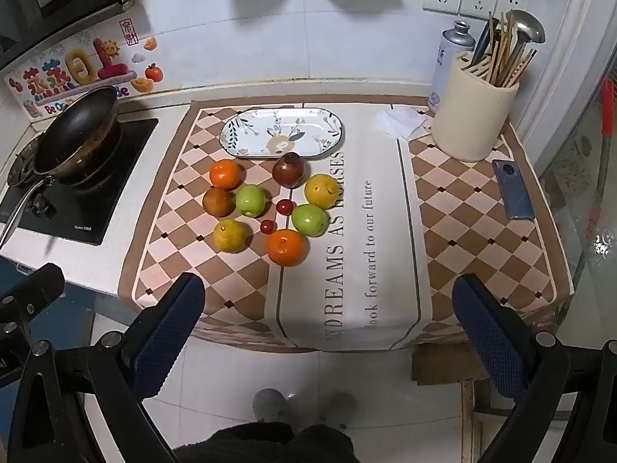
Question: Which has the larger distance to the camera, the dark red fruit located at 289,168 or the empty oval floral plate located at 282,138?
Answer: empty oval floral plate

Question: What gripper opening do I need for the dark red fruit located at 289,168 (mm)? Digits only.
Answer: 57

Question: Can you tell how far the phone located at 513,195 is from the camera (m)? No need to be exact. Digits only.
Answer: 0.56

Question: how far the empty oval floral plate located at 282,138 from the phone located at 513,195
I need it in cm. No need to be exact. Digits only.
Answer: 54

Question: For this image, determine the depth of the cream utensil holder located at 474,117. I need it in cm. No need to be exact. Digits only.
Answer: 53

